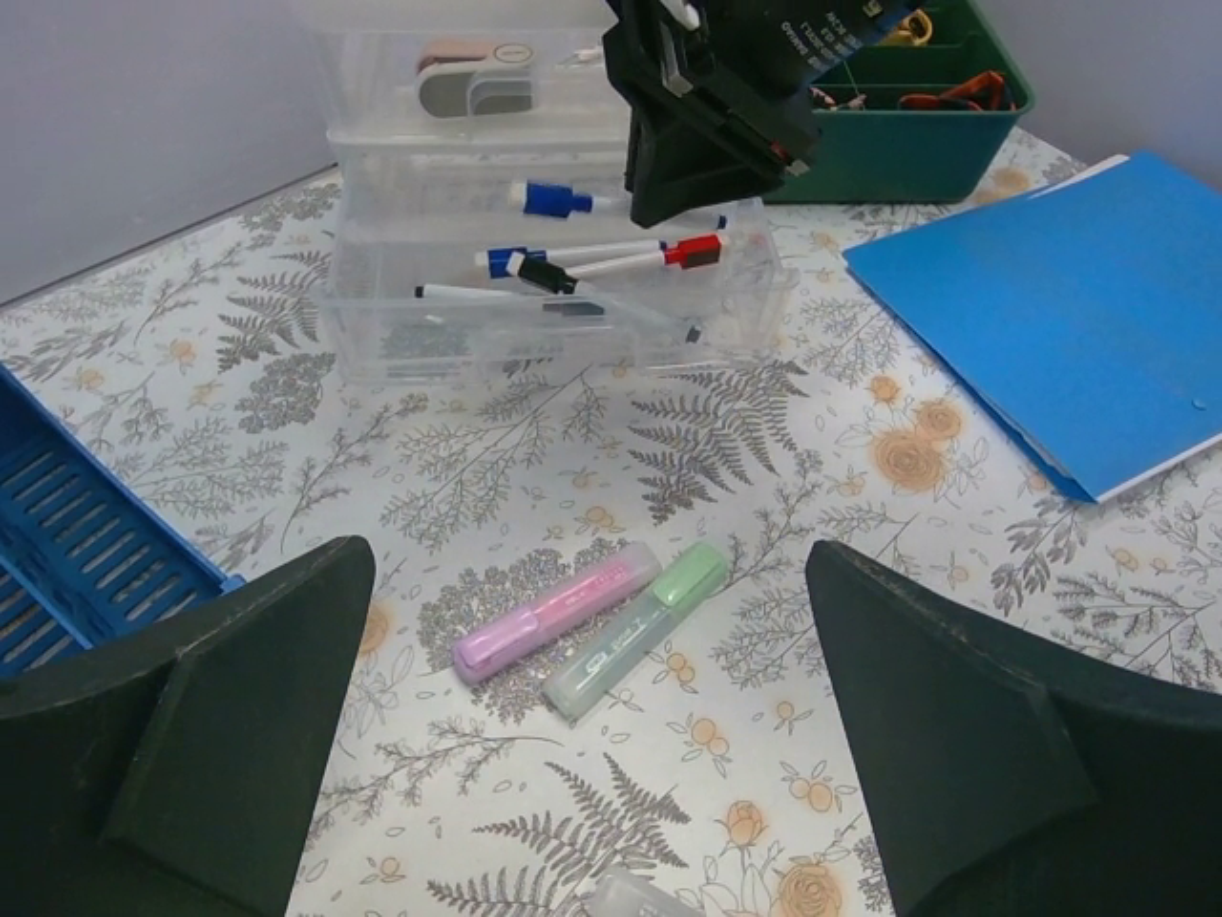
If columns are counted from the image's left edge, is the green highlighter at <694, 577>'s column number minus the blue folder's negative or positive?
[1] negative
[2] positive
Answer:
1
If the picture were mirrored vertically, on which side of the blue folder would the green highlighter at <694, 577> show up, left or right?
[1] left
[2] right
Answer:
1
